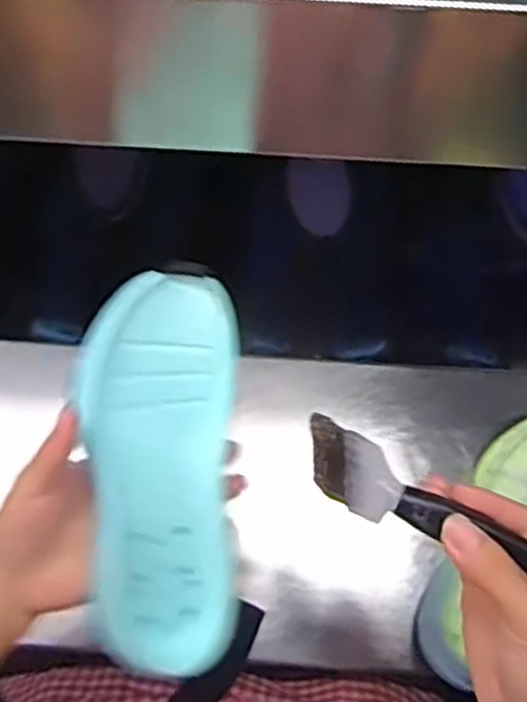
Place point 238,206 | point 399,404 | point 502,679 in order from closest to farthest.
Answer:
point 502,679 → point 399,404 → point 238,206

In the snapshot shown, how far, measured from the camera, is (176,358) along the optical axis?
41.9 centimetres

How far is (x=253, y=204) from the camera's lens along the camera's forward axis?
769 millimetres

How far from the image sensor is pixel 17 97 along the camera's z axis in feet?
2.139

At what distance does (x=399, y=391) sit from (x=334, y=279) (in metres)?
0.191

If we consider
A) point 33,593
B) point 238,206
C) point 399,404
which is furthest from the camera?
point 238,206

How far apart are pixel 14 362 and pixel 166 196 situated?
222 mm

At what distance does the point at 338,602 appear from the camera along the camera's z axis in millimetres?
801

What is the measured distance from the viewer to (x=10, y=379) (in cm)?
65.7

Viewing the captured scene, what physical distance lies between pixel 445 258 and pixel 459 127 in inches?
5.29

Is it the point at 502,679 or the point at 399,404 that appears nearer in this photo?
the point at 502,679

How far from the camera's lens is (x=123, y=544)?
1.344 feet

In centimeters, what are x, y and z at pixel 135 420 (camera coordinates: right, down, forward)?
(-6.7, 3.6, 41.2)

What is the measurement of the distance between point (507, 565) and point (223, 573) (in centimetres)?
15.2

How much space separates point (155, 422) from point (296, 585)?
0.439 metres

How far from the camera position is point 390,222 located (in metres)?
0.792

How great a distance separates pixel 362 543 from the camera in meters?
0.805

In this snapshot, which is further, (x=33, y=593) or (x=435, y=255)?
(x=435, y=255)

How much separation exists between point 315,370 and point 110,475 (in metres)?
0.288

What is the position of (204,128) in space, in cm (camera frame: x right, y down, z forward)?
(-5.0, -18.7, 65.1)

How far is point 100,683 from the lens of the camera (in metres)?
0.589

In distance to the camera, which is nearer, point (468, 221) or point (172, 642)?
point (172, 642)

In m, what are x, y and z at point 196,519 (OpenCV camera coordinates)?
(-0.036, 0.091, 0.427)
